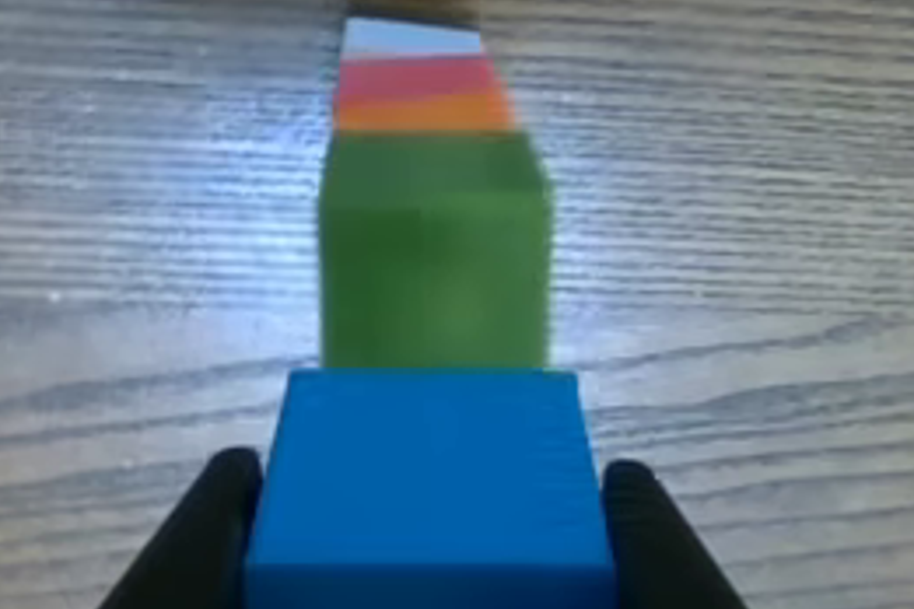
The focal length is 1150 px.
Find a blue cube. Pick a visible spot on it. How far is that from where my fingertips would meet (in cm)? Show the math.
Where the fingertips would meet: at (429, 522), depth ≈ 9.9 cm
Blue cube: at (425, 561), depth ≈ 7.7 cm
Forward = object depth − fingertip depth = 7.7 − 9.9 = -2.2 cm
Right of the fingertips ≈ 0.0 cm
Down from the fingertips ≈ -0.4 cm
Distance = √(forward² + right² + down²) = √((-2.2)² + 0.0² + (-0.4)²) = 2.2 cm
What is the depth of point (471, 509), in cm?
8.2
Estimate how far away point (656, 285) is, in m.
0.241
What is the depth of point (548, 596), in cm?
7.7
